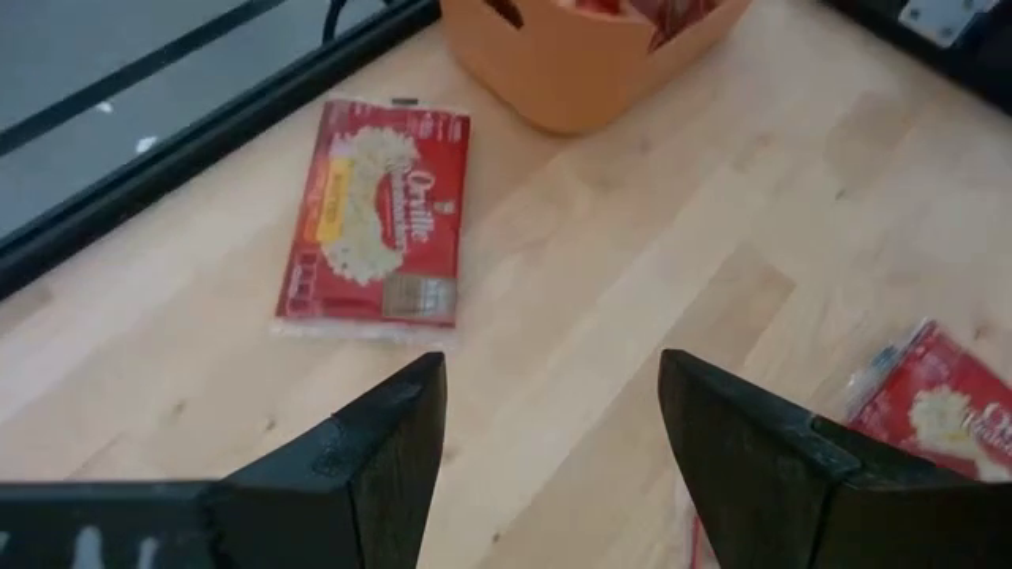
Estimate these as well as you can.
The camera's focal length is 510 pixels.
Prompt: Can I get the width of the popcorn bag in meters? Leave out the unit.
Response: 0.102

